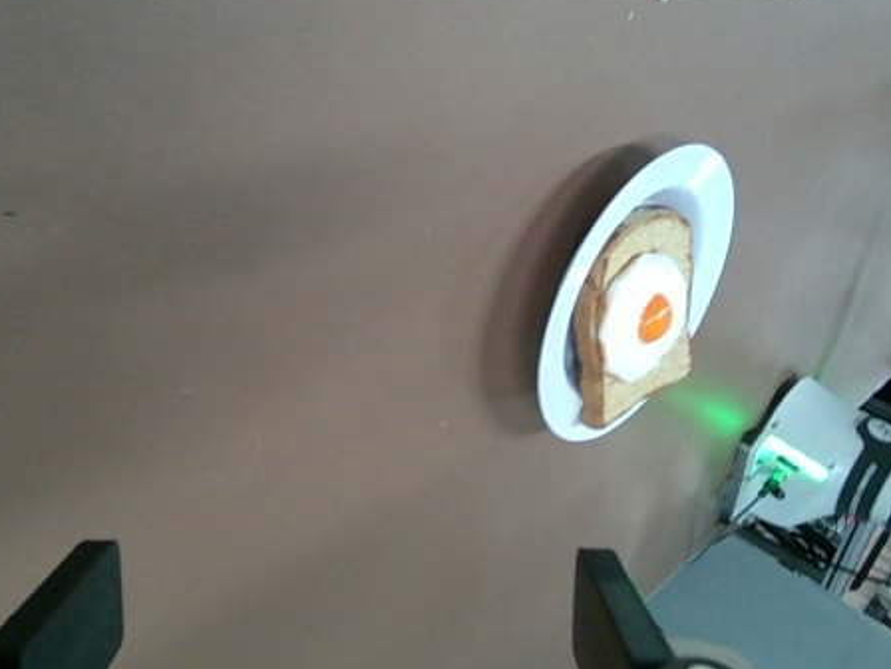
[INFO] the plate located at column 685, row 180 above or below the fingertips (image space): above
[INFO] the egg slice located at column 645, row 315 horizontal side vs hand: right
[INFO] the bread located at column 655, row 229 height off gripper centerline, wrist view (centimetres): 8 up
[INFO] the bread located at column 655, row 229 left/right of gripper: right
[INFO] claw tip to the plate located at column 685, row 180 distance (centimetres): 43
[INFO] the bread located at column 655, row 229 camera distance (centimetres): 52
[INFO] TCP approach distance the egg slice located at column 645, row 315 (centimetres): 36
